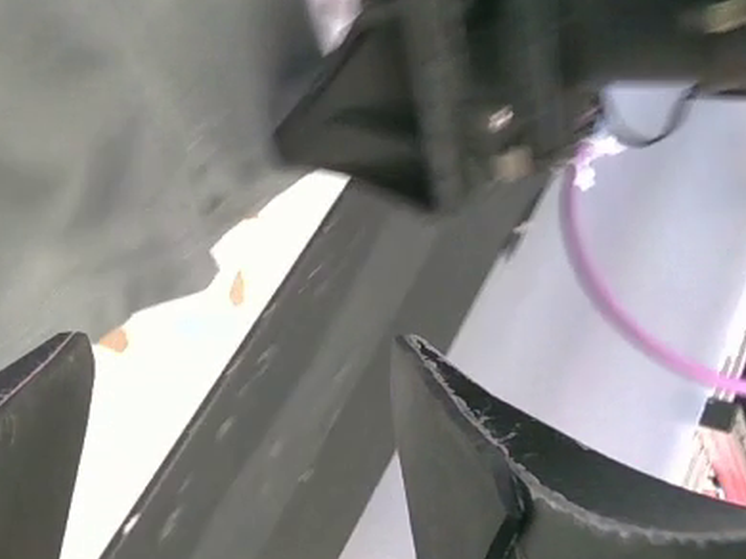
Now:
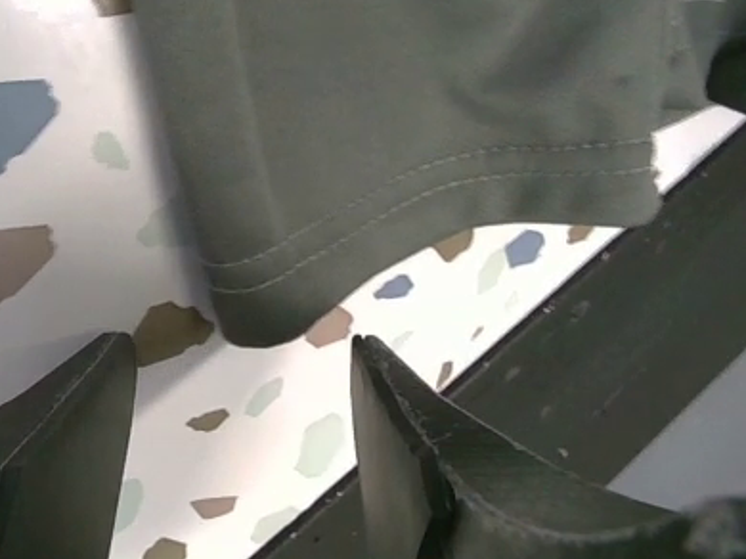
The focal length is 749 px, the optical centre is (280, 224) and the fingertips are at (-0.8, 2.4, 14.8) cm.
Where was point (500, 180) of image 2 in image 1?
[118, 285]
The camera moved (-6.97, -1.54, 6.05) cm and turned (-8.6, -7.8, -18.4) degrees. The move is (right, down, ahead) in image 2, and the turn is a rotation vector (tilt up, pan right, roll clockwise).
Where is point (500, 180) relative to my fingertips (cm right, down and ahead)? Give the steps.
Match in image 1: (118, 285)
Lens distortion: small
Without the rotation = (118, 285) rotated by (8.6, 7.8, 18.4) degrees = (227, 137)
Parallax in x = 227 - 500 = -273 px
Pixels from centre = 227 - 280 = -53 px
Depth = (focal length * move right - pixels from centre * move ahead) / parallax = (749 * (-6.97) - (-53) * 6.05) / (-273) = (-5220.53 - (-320.65)) / (-273) = -4899.88 / (-273) = 17.9 cm
Right of the camera = (x - centre x) * depth / focal length = (500 - 280) * 17.9 / 749 = 5.3 cm
Down from the camera = (y - centre y) * depth / focal length = (180 - 224) * 17.9 / 749 = -1.1 cm
From the fingertips = (right, down, depth) - fingertips = (5.3, -1.1, 17.9) - (-0.8, 2.4, 14.8) = (6.1, -3.5, 3.1) cm
If I closed now, would that point be between the fingertips? no
